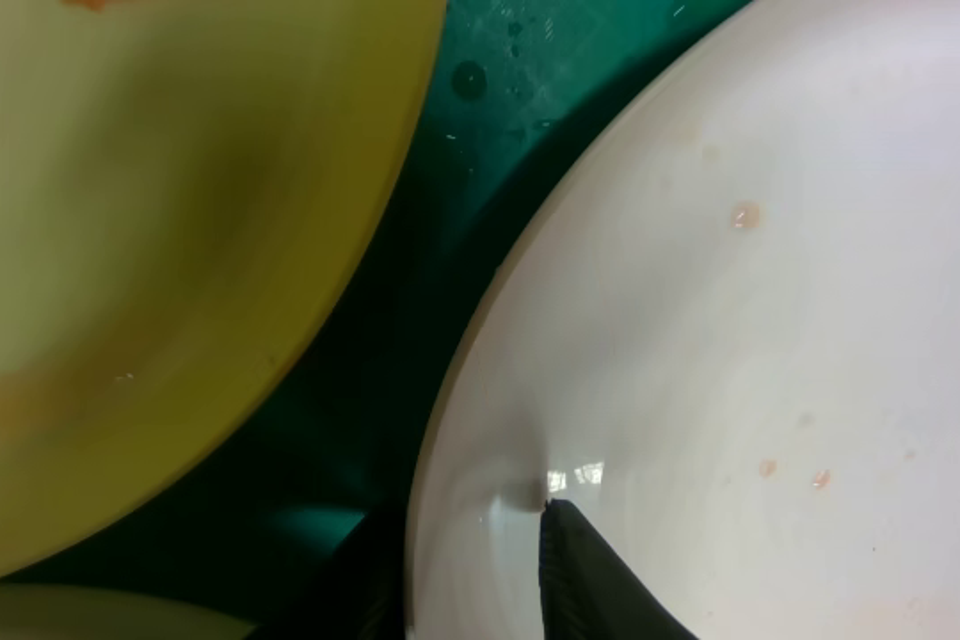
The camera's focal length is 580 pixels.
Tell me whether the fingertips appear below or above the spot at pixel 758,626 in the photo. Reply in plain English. In the photo, the fingertips are above the spot at pixel 758,626.
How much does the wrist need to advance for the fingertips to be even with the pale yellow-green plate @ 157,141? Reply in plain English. Approx. 0.007 metres.
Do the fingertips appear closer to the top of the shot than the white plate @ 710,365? No.
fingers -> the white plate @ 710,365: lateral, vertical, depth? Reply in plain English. You'd move 0.042 metres right, 0.021 metres up and 0.017 metres forward.
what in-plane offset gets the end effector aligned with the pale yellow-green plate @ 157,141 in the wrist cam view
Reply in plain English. The offset is 0.041 metres left and 0.060 metres up.
